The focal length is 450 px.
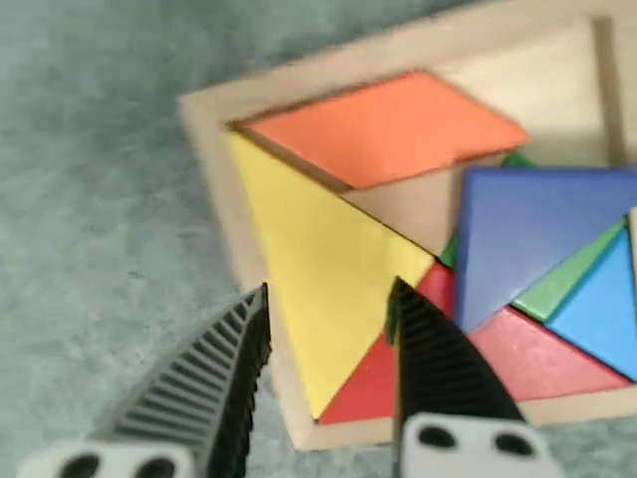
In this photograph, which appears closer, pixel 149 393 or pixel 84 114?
pixel 149 393

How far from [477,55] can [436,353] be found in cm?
8.1

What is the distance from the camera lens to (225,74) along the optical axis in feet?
0.456

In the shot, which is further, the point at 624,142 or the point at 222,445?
the point at 624,142

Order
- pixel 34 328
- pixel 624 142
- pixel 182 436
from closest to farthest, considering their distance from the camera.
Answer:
pixel 182 436 → pixel 624 142 → pixel 34 328

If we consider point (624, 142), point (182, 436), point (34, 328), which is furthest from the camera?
point (34, 328)

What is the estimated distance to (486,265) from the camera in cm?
12.6

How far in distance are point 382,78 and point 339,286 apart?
62 millimetres

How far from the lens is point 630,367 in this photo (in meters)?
0.129

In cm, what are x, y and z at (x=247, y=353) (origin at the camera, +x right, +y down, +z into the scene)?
(-1.4, 2.7, 10.2)

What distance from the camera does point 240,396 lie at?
0.094m

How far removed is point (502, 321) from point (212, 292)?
9.2 cm

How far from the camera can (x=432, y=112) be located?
0.127 m

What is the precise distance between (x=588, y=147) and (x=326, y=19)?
0.273ft

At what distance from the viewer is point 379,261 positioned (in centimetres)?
13.6

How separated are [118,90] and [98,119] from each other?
0.012 meters

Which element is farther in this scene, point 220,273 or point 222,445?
point 220,273

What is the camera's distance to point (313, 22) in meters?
0.132

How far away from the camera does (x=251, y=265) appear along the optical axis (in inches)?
5.57

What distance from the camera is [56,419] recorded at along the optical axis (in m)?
0.178

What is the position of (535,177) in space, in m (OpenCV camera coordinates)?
(0.059, -0.015, 0.119)

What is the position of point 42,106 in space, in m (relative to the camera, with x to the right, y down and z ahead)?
(-0.087, -0.042, 0.149)
